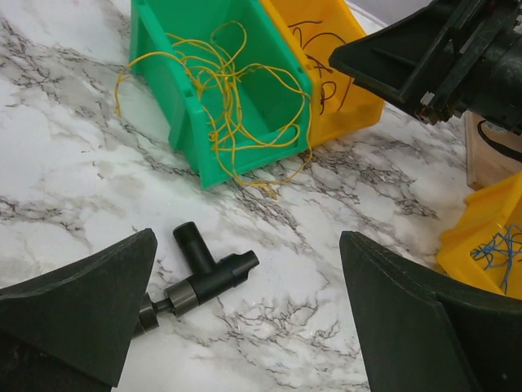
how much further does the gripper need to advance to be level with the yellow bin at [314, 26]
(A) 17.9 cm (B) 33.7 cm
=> B
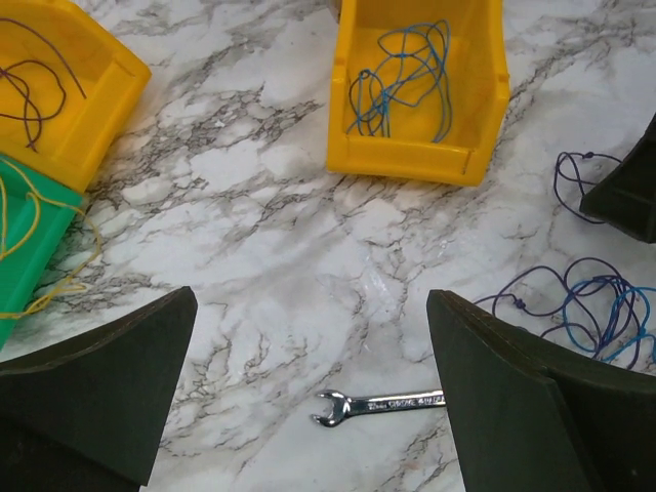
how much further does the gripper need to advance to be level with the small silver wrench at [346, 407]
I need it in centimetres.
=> 1.4 cm.
